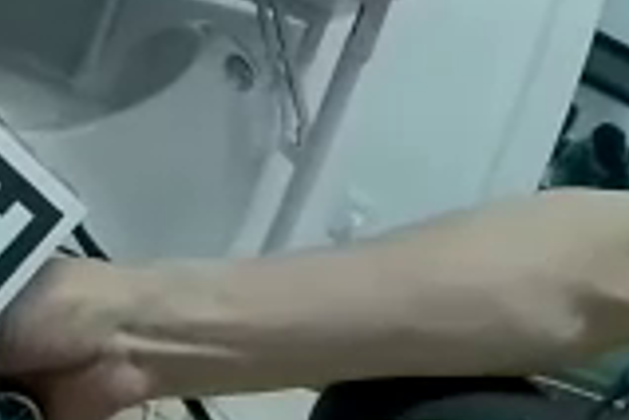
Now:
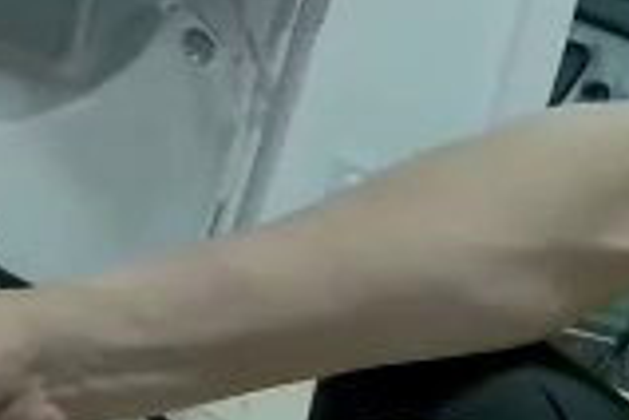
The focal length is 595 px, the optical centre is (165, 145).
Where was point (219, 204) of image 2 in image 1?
[245, 233]
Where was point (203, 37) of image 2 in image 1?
[243, 64]
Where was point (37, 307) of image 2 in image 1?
moved
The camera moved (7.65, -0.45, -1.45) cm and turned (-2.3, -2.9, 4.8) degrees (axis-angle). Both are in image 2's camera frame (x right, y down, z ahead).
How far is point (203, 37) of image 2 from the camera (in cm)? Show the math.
Same point in image 1: (243, 64)
Lens distortion: small
Corrected for the turn = (243, 64) rotated by (2.3, 2.9, -4.8) degrees = (266, 31)
Disparity in x = 266 − 203 = 63 px
Pixels from centre = 266 − 165 = 101 px
Depth = (focal length × move right − pixels from centre × move ahead) ÷ disparity = (595 × 7.65 − 101 × (-1.45)) ÷ 63 = (4551.75 − (-146.45)) ÷ 63 = 4698.2 ÷ 63 = 74.6 cm
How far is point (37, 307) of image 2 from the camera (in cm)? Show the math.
Same point in image 1: it moved, so can't triangulate
Depth by eye ≈ 22.4 cm
